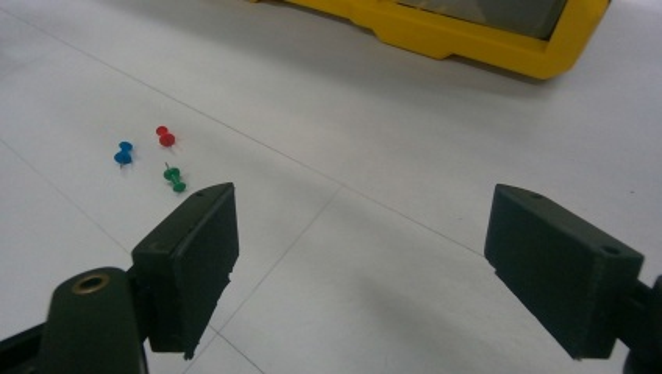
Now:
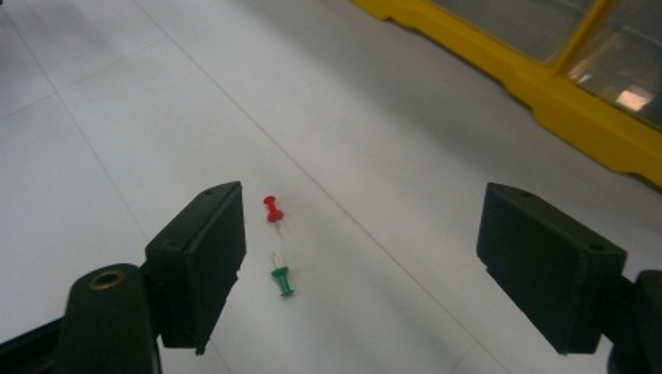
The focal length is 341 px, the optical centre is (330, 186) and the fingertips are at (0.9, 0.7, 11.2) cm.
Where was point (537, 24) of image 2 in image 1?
out of view
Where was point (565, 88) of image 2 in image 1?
[392, 7]
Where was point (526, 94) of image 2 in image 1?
[366, 20]
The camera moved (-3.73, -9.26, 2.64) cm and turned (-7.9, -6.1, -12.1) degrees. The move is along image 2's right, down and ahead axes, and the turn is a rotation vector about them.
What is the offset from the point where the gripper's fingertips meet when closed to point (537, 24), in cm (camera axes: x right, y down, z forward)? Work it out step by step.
Same point in image 1: out of view, so can't triangulate
Depth by eye ≈ 19.2 cm
Right of the camera ≈ 11.8 cm
Down from the camera ≈ -9.3 cm
Offset = (right, down, depth) − fingertips = (11.8, -9.3, 19.2) − (0.9, 0.7, 11.2) = (10.9, -10.0, 8.0) cm
Is that point where the fingertips would close? no
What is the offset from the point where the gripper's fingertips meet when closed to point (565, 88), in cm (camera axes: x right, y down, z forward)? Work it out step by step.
Same point in image 1: (392, 7)
Lens distortion: small
Without the rotation = (392, 7) rotated by (7.9, 6.1, 12.1) degrees = (484, -41)
Parallax in y = -41 − 88 = -129 px
Pixels from centre = -41 − 186 = -227 px
Depth = (focal length × move down − pixels from centre × move ahead) / parallax = (341 × (-9.26) − (-227) × 2.64) / (-129) = (-3157.66 − (-599.28)) / (-129) = -2558.38 / (-129) = 19.8 cm
Right of the camera ≈ 13.9 cm
Down from the camera ≈ -5.8 cm
Offset = (right, down, depth) − fingertips = (13.9, -5.8, 19.8) − (0.9, 0.7, 11.2) = (13.0, -6.5, 8.6) cm
Is that point where the fingertips would close? no
